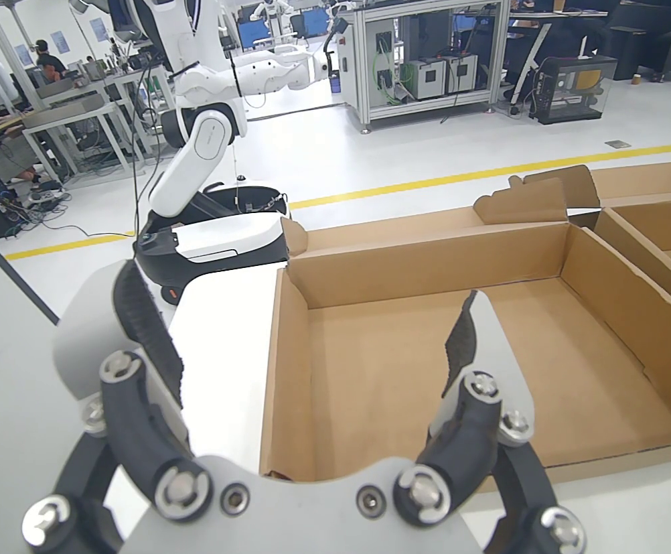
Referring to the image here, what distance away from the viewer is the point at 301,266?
364mm

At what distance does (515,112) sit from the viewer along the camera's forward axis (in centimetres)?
290.1

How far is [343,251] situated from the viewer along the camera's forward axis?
1.189 ft

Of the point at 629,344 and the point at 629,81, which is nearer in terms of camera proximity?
the point at 629,344

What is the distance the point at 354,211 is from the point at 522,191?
5.271 feet

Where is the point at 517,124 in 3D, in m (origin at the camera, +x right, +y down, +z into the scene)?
(1.502, -1.257, 2.710)

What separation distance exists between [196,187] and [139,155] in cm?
247.7

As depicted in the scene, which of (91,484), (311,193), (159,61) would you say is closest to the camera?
(91,484)

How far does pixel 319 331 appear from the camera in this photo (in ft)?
1.167

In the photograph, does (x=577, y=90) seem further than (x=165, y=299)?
Yes

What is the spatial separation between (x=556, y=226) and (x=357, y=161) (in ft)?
7.715

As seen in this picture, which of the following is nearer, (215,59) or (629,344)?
(629,344)

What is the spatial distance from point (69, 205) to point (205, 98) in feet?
8.656

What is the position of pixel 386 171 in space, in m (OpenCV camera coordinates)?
(0.370, -0.767, 2.359)

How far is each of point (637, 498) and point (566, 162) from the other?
99.24 inches

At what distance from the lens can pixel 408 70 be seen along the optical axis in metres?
2.911

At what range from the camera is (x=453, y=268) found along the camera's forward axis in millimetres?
373

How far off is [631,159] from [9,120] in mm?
5139

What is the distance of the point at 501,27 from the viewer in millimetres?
2603

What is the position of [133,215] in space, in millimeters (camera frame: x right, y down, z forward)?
(-1564, -480, 2315)

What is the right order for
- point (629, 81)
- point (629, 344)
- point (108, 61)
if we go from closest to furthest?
point (629, 344)
point (108, 61)
point (629, 81)

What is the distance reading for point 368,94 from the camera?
2.829 meters

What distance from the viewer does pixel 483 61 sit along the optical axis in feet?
9.625
